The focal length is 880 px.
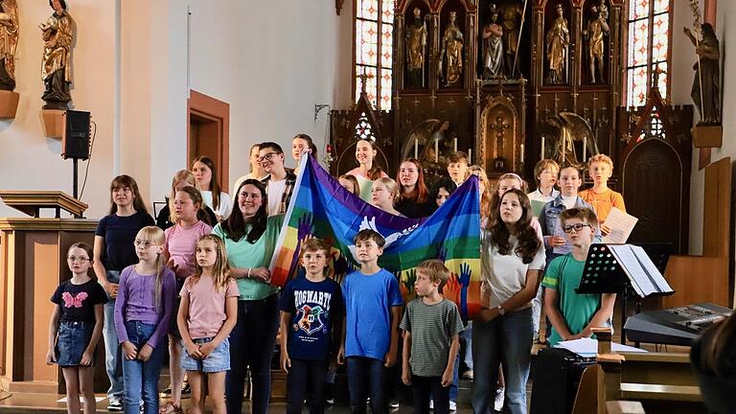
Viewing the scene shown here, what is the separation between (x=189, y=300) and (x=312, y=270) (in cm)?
73

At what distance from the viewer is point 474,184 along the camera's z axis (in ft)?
17.1

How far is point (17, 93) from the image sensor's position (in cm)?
813

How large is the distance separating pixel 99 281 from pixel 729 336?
4804 millimetres

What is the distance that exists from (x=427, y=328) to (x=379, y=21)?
38.4 ft

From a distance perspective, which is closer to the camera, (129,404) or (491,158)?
(129,404)

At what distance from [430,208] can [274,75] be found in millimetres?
6310

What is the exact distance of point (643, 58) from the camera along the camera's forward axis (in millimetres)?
14727

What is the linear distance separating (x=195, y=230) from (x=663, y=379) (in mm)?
2971

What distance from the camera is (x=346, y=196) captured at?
5.54 meters

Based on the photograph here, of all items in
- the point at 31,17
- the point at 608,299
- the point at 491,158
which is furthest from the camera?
the point at 491,158

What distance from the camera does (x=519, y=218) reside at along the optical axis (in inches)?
196

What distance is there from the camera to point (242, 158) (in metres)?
10.7

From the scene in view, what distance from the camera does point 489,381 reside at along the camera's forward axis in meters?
4.83

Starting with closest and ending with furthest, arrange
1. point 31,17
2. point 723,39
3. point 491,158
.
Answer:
point 31,17 < point 723,39 < point 491,158

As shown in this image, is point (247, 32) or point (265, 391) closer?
point (265, 391)

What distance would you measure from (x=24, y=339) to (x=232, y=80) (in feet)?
15.4

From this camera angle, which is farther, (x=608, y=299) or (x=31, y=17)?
(x=31, y=17)

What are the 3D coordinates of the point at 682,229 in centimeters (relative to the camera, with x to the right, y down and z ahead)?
(478, 34, 1331)

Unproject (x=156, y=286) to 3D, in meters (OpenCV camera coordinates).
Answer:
(-1.24, 0.46, 5.14)

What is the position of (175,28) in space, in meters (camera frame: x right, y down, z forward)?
(-1.88, -1.75, 8.57)

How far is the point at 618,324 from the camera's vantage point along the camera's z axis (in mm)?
9586

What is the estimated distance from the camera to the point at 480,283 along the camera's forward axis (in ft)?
16.7
